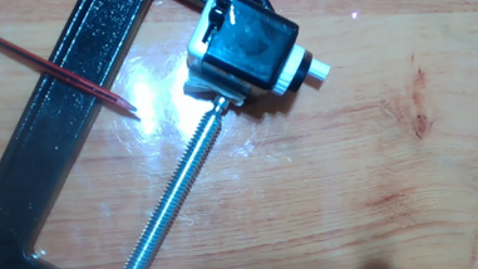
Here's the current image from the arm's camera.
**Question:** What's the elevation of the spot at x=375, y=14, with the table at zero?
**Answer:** Its height is 0.0 cm.

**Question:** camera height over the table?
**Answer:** The camera is at 42.7 cm.

